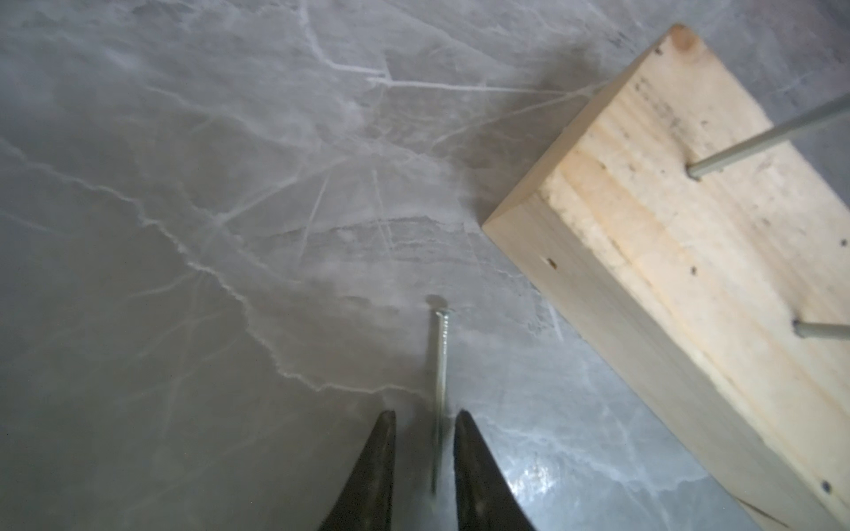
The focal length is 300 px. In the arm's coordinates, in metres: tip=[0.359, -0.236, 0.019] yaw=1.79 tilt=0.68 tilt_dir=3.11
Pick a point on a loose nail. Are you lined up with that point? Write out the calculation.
Loose nail: at (440, 363)
Going straight down, the gripper lands at: (419, 424)
Error right in the picture ≈ 0.007 m
Error up in the picture ≈ 0.018 m
Picture right, in the arm's axes = (cos(yaw), sin(yaw)) = (cos(1.79), sin(1.79)) = (-0.217, 0.976)
Picture up, in the arm's axes = (-sin(yaw), cos(yaw)) = (-0.976, -0.217)
Move = error right * picture right + error up * picture up = 0.007 * (-0.217, 0.976) + 0.018 * (-0.976, -0.217) = (-0.019, 0.003) m
New position = tip + move = (0.359, -0.236) + (-0.019, 0.003) = (0.340, -0.233) m
Distance to move = sqrt((-0.019)^2 + 0.003^2) = 0.019 m
Lined up (within 0.02 m)? 0.019 < 0.02, so yes
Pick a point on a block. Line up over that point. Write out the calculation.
Block: at (690, 256)
Going straight down, the gripper lands at: (419, 424)
Error right in the picture ≈ 0.069 m
Error up in the picture ≈ 0.048 m
Picture right, in the arm's axes = (cos(yaw), sin(yaw)) = (cos(1.79), sin(1.79)) = (-0.217, 0.976)
Picture up, in the arm's axes = (-sin(yaw), cos(yaw)) = (-0.976, -0.217)
Move = error right * picture right + error up * picture up = 0.069 * (-0.217, 0.976) + 0.048 * (-0.976, -0.217) = (-0.062, 0.057) m
New position = tip + move = (0.359, -0.236) + (-0.062, 0.057) = (0.297, -0.179) m
Distance to move = sqrt((-0.062)^2 + 0.057^2) = 0.084 m
Lined up before moving (within 0.02 m)? 0.084 >= 0.02, so no
